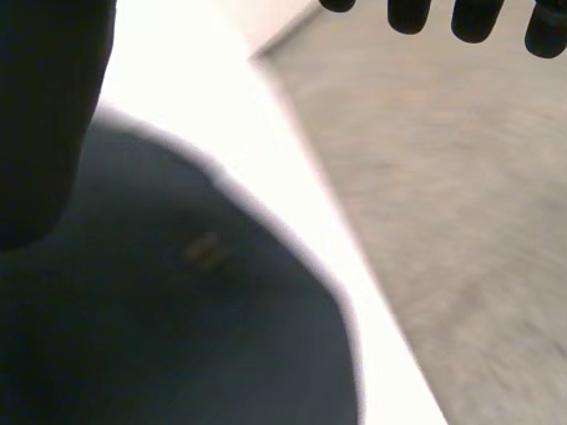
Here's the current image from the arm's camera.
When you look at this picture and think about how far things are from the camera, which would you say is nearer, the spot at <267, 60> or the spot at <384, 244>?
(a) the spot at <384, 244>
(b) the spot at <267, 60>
(a) the spot at <384, 244>
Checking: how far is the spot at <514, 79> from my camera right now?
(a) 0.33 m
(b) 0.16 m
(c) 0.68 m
(c) 0.68 m
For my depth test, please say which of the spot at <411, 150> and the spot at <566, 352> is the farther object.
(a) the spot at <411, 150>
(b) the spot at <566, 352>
(a) the spot at <411, 150>
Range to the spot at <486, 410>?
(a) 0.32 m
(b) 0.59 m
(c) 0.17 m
(b) 0.59 m
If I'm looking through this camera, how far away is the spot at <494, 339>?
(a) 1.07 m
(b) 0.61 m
(b) 0.61 m
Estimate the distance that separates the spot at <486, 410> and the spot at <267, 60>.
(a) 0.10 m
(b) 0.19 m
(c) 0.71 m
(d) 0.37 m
(c) 0.71 m
